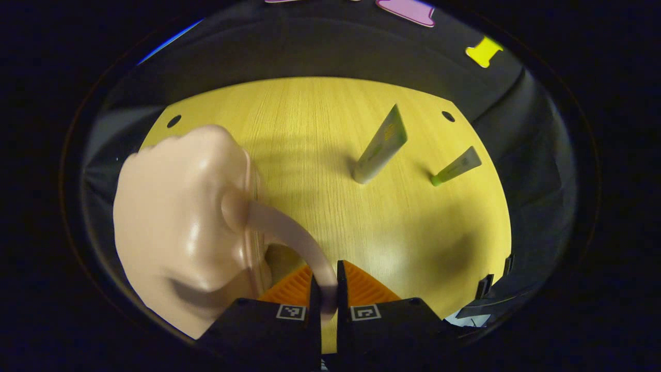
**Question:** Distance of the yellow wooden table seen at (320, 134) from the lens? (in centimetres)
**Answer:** 29.1 cm from the camera.

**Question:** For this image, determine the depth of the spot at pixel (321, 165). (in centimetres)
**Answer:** Roughly 26.8 cm from the viewpoint.

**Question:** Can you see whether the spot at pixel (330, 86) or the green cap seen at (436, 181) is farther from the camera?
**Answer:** Looks like the spot at pixel (330, 86).

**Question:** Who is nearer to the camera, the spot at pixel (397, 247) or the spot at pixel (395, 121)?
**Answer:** The spot at pixel (395, 121) is in front.

